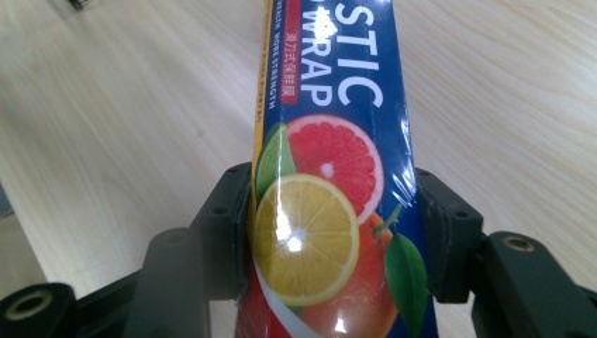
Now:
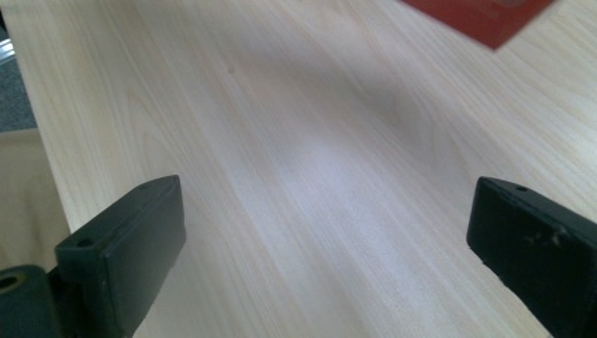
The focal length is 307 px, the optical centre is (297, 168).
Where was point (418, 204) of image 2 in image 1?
hidden
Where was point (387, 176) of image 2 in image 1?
hidden
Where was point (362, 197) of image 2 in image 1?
hidden
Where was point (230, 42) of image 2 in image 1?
[194, 102]
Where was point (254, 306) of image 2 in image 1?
out of view
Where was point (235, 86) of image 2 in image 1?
[207, 150]
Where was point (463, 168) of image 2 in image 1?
hidden
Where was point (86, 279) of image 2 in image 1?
on the gripper
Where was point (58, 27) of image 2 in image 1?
[23, 117]
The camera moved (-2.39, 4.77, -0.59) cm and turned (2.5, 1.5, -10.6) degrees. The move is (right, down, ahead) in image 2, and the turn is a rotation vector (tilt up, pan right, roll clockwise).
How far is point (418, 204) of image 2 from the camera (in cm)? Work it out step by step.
In image 1: hidden, so can't triangulate
Depth by eye: about 20.3 cm
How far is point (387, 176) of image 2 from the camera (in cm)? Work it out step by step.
In image 1: hidden, so can't triangulate
Depth by eye: about 21.1 cm
